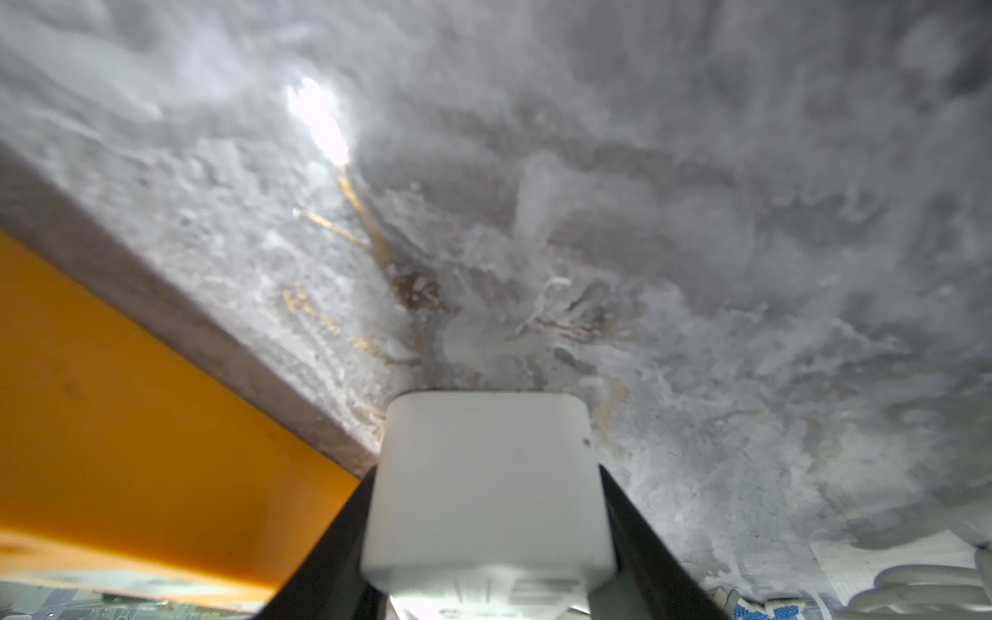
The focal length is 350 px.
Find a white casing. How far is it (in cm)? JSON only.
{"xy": [508, 483], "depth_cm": 6.8}
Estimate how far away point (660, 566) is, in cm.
6.5
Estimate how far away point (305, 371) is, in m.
0.075
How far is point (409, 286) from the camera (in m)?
0.057
